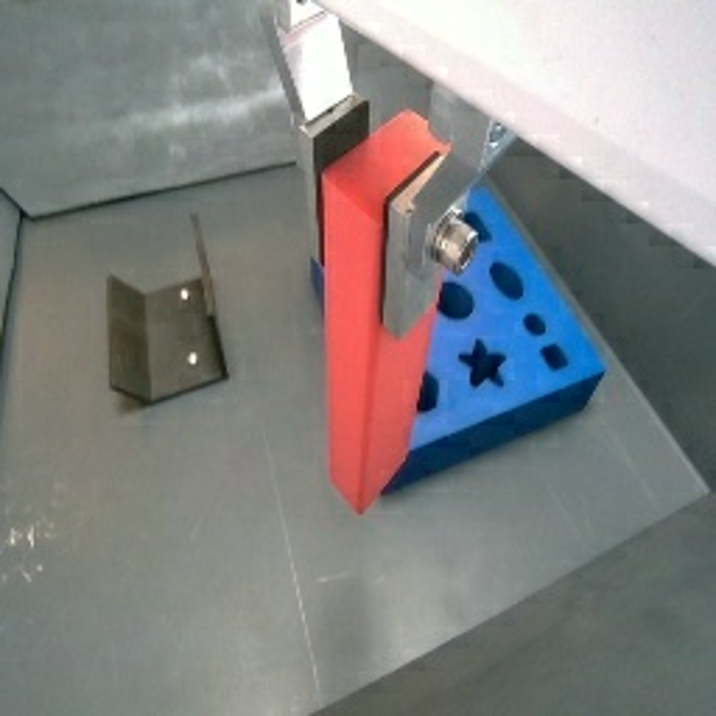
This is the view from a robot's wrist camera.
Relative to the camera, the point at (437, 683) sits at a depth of 30 cm.
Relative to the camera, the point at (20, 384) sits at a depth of 45 cm.
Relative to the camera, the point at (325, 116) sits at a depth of 13 cm.
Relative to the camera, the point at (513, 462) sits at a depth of 42 cm.
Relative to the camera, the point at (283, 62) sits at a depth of 12 cm.
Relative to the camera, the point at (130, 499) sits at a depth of 39 cm.
